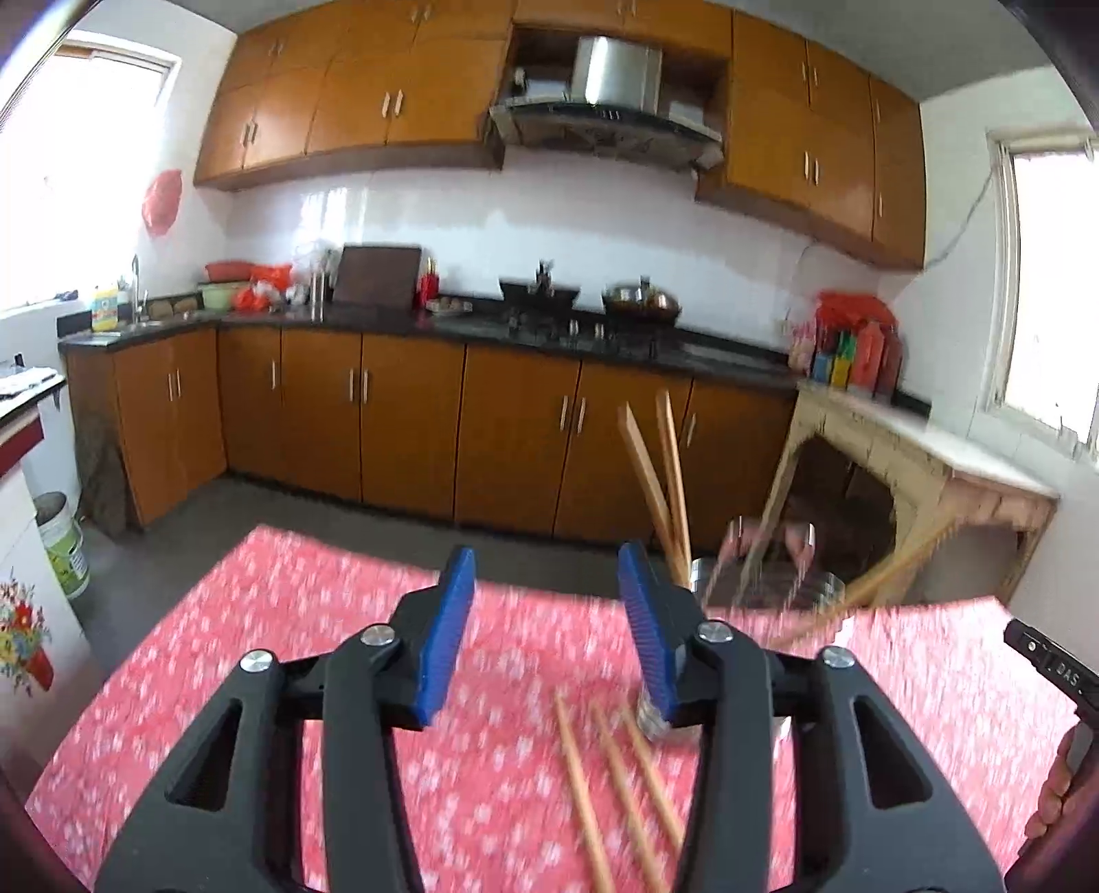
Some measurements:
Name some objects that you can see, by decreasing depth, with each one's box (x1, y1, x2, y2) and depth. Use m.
- red bottle: [413, 258, 440, 310]; 1.679 m
- dark cutting board: [333, 245, 422, 309]; 1.674 m
- red plastic bag: [251, 264, 292, 292]; 1.623 m
- red plastic bag: [816, 291, 897, 330]; 1.522 m
- red plastic bag: [231, 287, 270, 312]; 1.493 m
- black gas stove: [500, 308, 679, 360]; 1.472 m
- red bottle: [848, 320, 886, 398]; 1.418 m
- metal wok with lid: [602, 277, 681, 325]; 1.395 m
- red bottle: [874, 328, 903, 404]; 1.389 m
- stainless steel range hood: [490, 37, 723, 170]; 1.087 m

